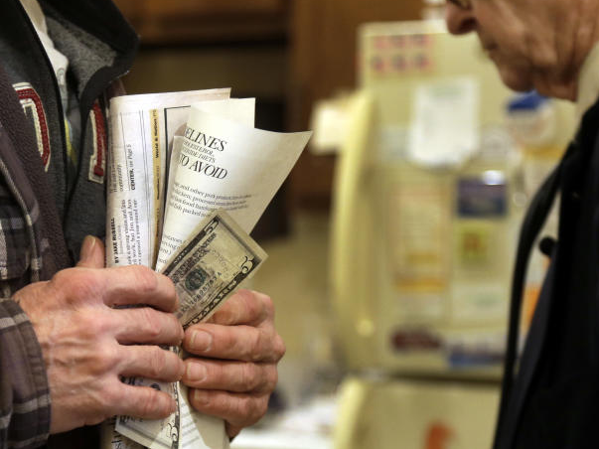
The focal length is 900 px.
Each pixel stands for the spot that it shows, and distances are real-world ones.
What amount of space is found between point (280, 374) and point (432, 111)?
3.68 feet

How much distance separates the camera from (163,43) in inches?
116

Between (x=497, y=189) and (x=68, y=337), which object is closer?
(x=68, y=337)

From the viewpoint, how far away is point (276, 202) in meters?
2.83

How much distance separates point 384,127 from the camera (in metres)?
2.23

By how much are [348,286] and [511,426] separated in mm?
1039

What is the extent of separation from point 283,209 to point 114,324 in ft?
7.26

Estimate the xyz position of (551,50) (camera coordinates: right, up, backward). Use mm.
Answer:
(329, 227, -1157)

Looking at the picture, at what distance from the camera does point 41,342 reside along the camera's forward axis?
0.65 m

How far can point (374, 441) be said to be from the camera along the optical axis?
219cm

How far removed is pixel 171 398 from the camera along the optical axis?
27.7 inches

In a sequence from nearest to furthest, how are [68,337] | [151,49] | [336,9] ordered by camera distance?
[68,337] → [336,9] → [151,49]

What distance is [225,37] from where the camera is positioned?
2.85m

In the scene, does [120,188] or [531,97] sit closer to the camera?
[120,188]

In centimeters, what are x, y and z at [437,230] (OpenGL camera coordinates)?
(33, -2, -216)

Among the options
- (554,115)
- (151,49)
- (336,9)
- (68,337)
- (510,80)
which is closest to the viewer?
(68,337)

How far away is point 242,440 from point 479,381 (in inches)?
27.2

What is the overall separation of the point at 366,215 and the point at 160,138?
4.83ft

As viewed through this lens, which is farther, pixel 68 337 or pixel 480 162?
pixel 480 162

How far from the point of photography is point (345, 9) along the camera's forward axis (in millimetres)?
2578

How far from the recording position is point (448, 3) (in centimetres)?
127

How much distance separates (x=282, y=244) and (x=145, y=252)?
2.37 m

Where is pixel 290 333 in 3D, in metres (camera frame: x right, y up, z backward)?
(-0.03, -0.38, -3.13)
